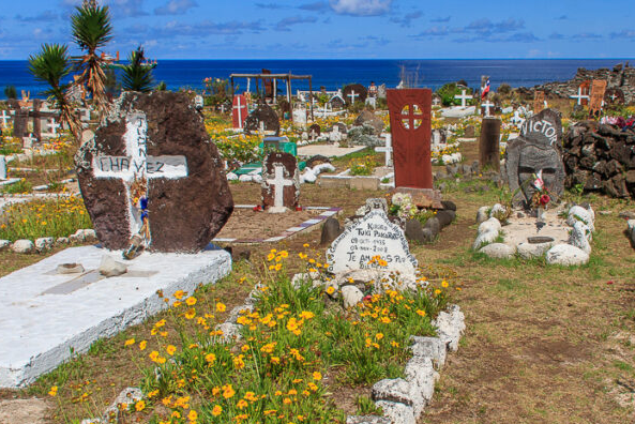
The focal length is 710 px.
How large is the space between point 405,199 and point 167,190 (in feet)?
13.4

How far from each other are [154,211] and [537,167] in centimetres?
681

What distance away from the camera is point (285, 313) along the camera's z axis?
5997 mm

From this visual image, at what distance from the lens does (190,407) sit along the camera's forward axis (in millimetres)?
4615

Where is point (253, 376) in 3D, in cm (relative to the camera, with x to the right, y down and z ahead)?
(-44, 114, 495)

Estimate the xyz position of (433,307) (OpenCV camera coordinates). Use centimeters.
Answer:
(106, 88, 638)

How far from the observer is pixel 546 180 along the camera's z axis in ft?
40.2

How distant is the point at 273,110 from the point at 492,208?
600 inches

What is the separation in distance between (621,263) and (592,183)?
5.46m

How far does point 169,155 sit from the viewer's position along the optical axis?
28.1ft

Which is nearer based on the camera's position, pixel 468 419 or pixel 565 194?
pixel 468 419

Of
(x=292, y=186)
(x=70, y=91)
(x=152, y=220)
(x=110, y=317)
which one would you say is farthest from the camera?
(x=70, y=91)

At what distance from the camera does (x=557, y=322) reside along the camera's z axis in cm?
672

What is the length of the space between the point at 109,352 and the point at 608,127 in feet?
36.4

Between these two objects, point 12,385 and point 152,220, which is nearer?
point 12,385

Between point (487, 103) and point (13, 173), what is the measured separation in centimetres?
2130

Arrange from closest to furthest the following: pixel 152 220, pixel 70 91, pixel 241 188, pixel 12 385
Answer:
pixel 12 385
pixel 152 220
pixel 241 188
pixel 70 91

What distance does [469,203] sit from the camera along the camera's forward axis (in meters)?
13.4

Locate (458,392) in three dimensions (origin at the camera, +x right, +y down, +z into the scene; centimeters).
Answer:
(107, 137, 526)

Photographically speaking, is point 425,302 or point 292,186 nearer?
point 425,302

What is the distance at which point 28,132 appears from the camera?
86.8ft

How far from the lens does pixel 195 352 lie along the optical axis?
206 inches

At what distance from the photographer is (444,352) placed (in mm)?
5796
